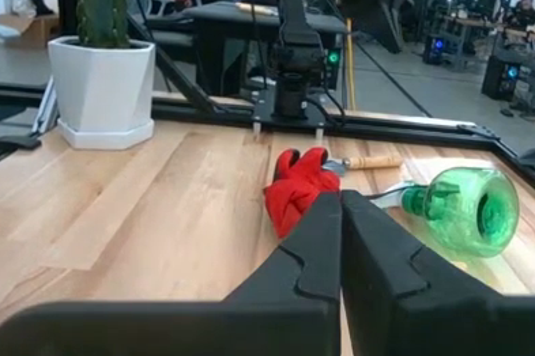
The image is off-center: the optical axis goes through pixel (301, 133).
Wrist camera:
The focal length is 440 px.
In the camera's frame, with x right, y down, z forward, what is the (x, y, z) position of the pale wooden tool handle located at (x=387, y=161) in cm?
(13.6, 3.9, 66.5)
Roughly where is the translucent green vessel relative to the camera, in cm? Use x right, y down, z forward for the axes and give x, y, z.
(16.2, 6.7, 42.1)
